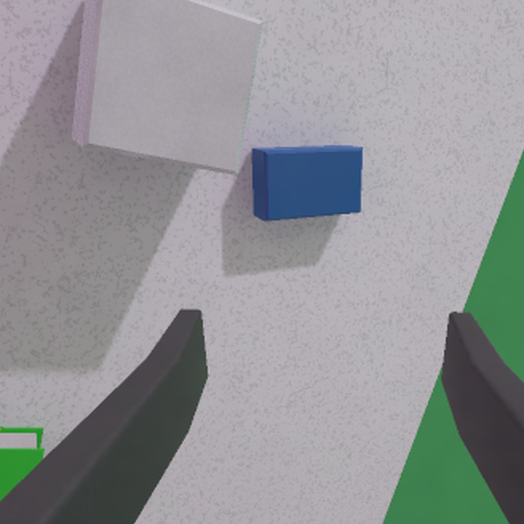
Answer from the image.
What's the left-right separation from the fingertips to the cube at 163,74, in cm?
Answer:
left: 3.9
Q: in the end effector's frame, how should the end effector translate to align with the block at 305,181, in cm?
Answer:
left: 0.7, then up: 2.6
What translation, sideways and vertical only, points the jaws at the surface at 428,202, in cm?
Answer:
right: 4.2, then up: 0.8
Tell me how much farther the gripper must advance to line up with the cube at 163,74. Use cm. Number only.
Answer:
2.1
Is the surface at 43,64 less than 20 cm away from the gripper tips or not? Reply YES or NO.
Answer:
YES
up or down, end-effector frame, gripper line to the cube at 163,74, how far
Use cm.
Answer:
up: 6.2
